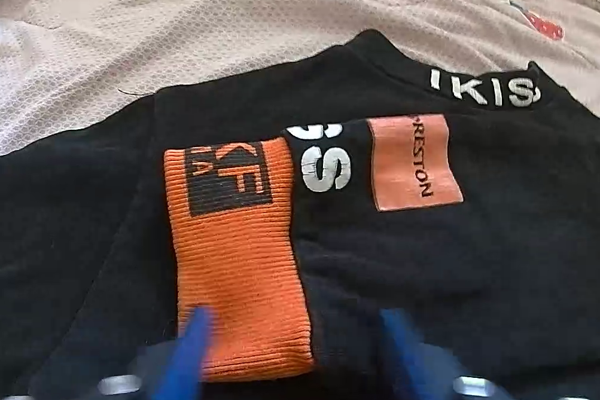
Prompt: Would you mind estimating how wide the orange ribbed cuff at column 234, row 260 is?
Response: 1.6 inches.

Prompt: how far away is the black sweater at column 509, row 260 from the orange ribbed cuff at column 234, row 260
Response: 4.5 inches.

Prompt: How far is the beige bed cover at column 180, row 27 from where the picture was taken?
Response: 8.1 inches.

